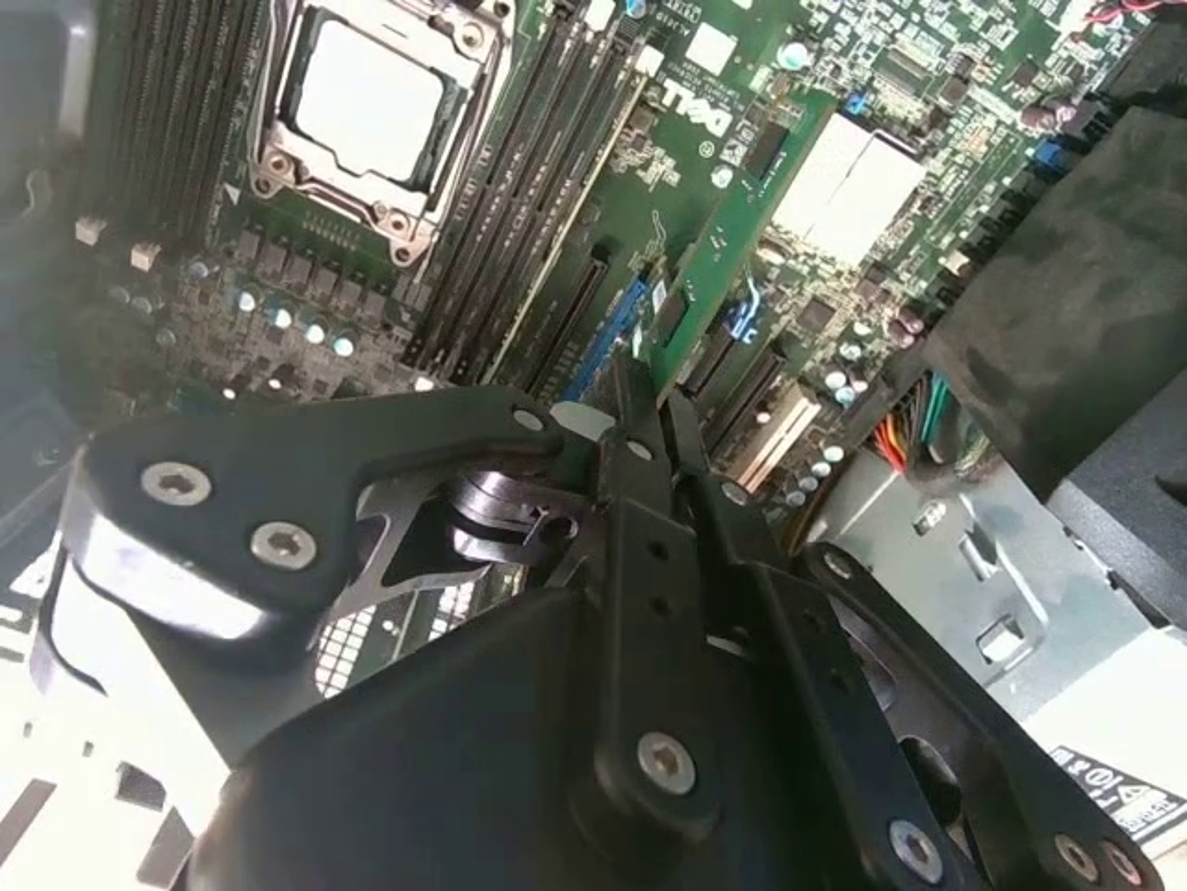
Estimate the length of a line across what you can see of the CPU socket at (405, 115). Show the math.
True size ≈ 7.0 cm
Edges: (282, 71), (479, 142)
Size in the image = √((479 - 282)² + (142 - 71)²) = 209 px
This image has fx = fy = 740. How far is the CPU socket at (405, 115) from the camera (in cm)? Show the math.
Depth = focal length × true size / size in the image = 740 × 7.0 / 209 = 24.8 cm
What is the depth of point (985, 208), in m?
0.267
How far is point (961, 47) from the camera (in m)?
0.240
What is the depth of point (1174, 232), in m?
0.192
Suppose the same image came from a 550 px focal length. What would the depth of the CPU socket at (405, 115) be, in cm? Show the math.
Depth = focal length × true size / size in the image = 550 × 7.0 / 209 = 18.4 cm
